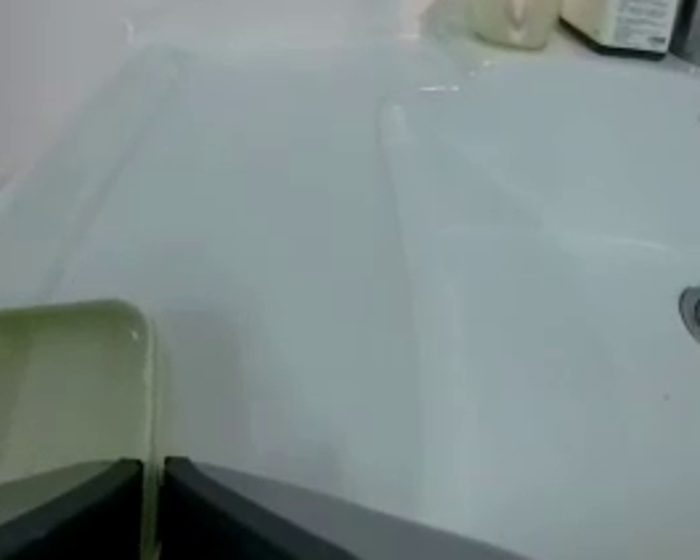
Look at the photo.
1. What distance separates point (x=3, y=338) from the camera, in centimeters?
about 10.3 centimeters
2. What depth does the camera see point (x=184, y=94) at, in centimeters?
about 26.9 centimeters
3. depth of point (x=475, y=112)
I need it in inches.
about 11.2 inches
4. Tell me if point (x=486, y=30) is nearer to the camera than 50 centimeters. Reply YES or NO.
YES
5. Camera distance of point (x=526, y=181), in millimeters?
about 269 millimeters
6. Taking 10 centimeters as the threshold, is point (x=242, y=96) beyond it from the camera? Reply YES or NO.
YES
